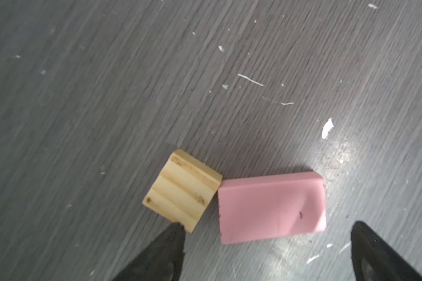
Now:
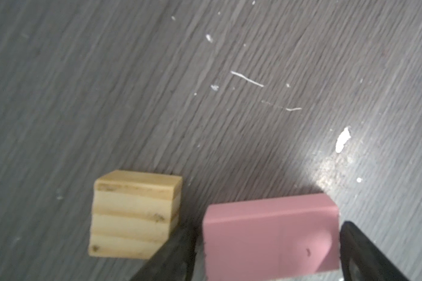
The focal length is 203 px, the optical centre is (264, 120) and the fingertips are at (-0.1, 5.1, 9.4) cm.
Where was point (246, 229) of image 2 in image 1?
[250, 195]
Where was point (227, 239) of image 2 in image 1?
[236, 203]
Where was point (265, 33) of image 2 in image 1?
[264, 44]
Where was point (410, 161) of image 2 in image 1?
[383, 146]
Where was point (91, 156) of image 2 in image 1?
[129, 140]
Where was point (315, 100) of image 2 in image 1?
[304, 96]
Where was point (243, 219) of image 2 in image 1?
[248, 187]
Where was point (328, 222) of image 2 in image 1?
[317, 193]
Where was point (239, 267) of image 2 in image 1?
[245, 225]
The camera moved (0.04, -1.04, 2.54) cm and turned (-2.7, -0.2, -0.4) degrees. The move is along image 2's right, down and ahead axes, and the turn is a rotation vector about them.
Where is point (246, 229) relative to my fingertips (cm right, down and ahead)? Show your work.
In image 1: (250, 195)
Lens distortion: small
Without the rotation = (250, 195) rotated by (2.7, 0.2, 0.4) degrees = (250, 184)
Shift in y = 184 - 229 = -45 px
Pixels from centre = 184 - 120 = 64 px
Depth = (focal length * move down - pixels from centre * move ahead) / shift = (203 * (-1.04) - 64 * 2.54) / (-45) = (-211.12 - 162.56) / (-45) = -373.68 / (-45) = 8.3 cm
Right of the camera ≈ -0.7 cm
Down from the camera ≈ 4.2 cm
Offset = (right, down, depth) - fingertips = (-0.7, 4.2, 8.3) - (-0.1, 5.1, 9.4) = (-0.6, -0.9, -1.1) cm
Would closing now pinch that exact spot? maybe
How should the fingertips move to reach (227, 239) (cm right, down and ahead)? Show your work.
In image 1: (236, 203)
Lens distortion: small
Without the rotation = (236, 203) rotated by (2.7, 0.2, 0.4) degrees = (237, 192)
Shift in y = 192 - 239 = -47 px
Pixels from centre = 192 - 120 = 72 px
Depth = (focal length * move down - pixels from centre * move ahead) / shift = (203 * (-1.04) - 72 * 2.54) / (-47) = (-211.12 - 182.88) / (-47) = -394 / (-47) = 8.4 cm
Right of the camera ≈ -1.5 cm
Down from the camera ≈ 4.6 cm
Offset = (right, down, depth) - fingertips = (-1.5, 4.6, 8.4) - (-0.1, 5.1, 9.4) = (-1.4, -0.5, -1.0) cm
Would closing now pinch that exact spot? yes
